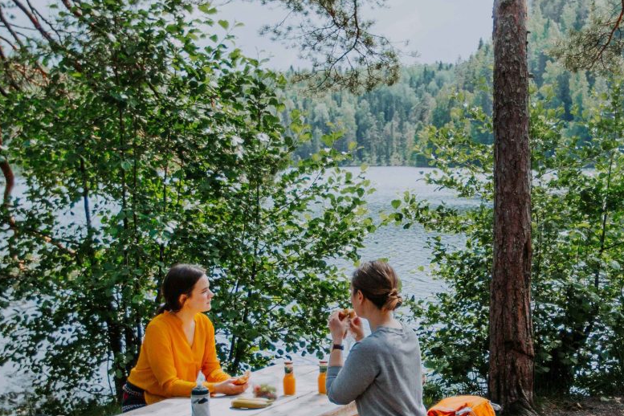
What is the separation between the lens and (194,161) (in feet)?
25.9

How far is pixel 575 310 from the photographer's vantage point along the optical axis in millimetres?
9011

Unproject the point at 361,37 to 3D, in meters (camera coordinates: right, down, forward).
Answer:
(0.60, -1.95, 9.69)

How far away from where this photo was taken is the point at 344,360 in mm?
4328

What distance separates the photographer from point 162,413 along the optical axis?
4378 millimetres

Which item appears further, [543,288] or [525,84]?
[543,288]

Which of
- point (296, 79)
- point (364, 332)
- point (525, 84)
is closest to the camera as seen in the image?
point (364, 332)

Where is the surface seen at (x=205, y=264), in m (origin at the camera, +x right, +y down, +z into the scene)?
(-0.97, 0.55, 7.98)

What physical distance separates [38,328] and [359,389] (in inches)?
215

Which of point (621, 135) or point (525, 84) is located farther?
point (621, 135)

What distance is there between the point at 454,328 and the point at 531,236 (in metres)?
2.16

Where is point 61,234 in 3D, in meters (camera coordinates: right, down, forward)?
(-2.39, 0.28, 8.50)

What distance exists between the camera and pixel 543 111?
9.34 metres

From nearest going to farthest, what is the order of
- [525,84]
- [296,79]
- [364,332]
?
[364,332] < [525,84] < [296,79]

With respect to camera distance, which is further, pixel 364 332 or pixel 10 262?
pixel 10 262

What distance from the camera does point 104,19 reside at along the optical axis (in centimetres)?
758

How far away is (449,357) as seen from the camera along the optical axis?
9.29 meters

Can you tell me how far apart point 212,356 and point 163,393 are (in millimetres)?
520

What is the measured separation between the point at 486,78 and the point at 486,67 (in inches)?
27.2

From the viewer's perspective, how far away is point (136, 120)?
7.72 metres

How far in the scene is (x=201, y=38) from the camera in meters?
7.87

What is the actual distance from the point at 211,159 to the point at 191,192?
0.36 meters

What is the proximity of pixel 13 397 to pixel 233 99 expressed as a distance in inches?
259
